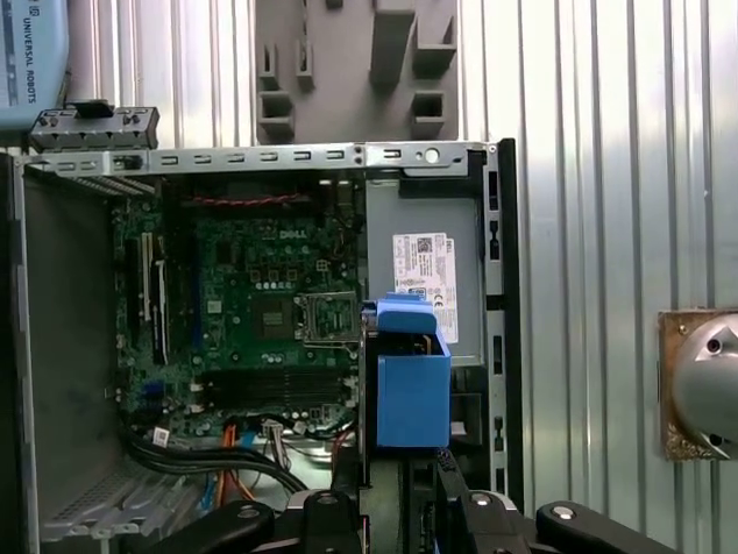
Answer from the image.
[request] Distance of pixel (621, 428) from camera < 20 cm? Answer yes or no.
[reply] no
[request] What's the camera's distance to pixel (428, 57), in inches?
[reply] 17.7 in
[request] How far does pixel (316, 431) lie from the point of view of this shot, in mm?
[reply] 455 mm
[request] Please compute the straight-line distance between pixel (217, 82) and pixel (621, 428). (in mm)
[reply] 558 mm
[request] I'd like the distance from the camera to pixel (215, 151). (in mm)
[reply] 303 mm
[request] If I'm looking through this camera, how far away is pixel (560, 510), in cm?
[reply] 10.5 cm
